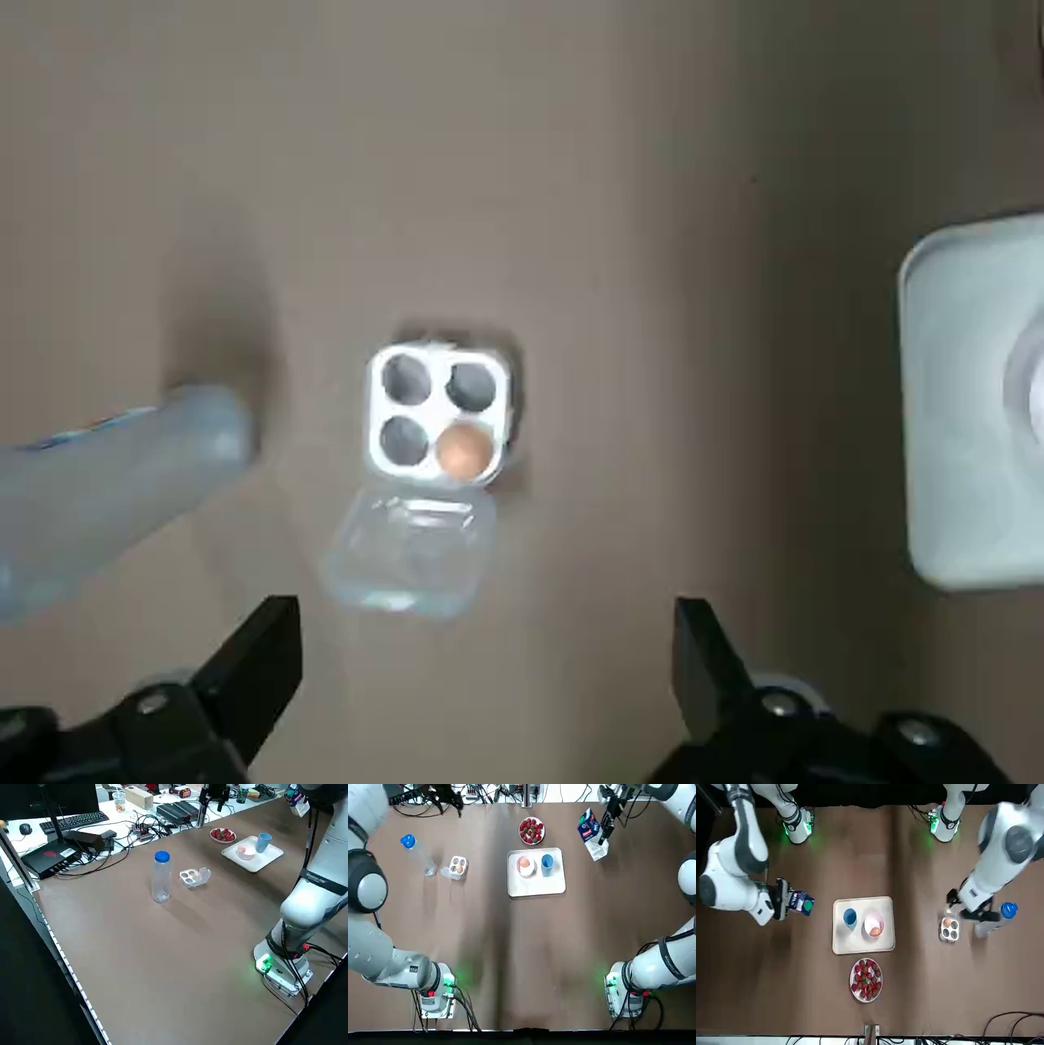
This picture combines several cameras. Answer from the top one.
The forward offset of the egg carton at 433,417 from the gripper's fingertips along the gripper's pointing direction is 31.7 centimeters.
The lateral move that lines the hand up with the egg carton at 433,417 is 6.5 centimeters to the left.
